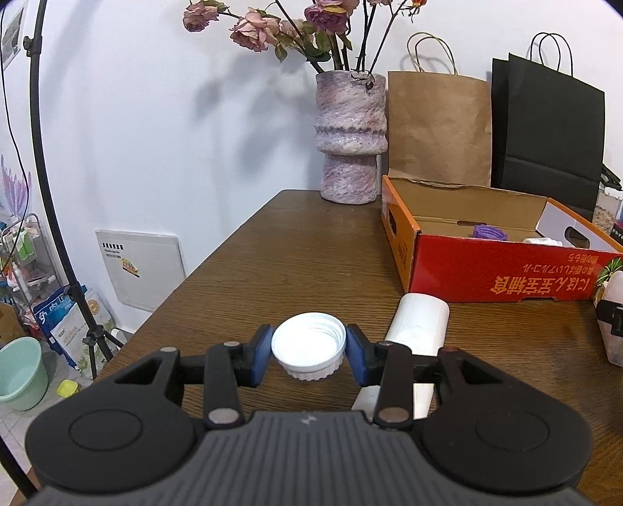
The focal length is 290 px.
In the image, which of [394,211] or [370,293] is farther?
[394,211]

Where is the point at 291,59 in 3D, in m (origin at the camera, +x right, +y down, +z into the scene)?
(-0.039, -0.430, 0.515)

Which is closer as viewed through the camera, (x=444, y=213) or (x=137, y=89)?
(x=444, y=213)

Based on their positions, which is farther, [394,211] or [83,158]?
[83,158]

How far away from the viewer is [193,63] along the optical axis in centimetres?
55.2

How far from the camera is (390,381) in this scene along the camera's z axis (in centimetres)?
7.6

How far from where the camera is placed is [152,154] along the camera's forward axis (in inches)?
27.30

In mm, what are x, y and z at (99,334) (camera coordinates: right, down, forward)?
(-524, 187, 570)

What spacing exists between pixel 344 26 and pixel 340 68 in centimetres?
8.4

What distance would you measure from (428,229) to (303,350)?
0.35 m

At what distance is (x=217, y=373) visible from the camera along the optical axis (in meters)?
0.08

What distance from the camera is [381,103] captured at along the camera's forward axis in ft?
1.45

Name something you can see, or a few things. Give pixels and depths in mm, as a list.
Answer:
- worktop (273,249): 367 mm

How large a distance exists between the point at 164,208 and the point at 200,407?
0.74 metres

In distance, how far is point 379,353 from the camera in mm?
105

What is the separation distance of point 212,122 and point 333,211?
394mm

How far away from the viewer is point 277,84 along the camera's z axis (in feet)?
1.80

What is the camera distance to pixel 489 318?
23.3cm
